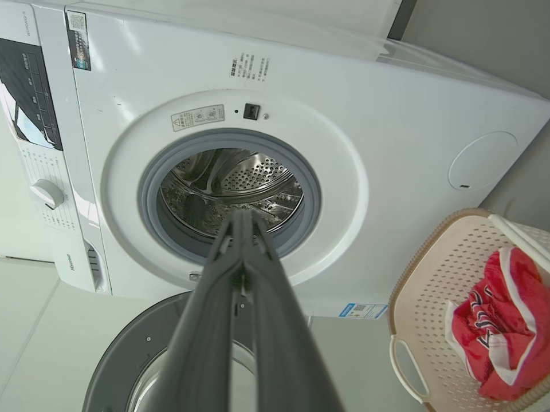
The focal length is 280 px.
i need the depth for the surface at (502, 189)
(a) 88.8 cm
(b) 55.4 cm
b

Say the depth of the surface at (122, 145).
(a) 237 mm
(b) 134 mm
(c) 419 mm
c

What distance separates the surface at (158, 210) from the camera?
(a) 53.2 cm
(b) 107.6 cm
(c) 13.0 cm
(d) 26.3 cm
a

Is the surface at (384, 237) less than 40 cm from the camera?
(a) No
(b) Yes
a

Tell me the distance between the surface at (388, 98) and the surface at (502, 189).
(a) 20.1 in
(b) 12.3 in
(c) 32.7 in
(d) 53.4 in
b

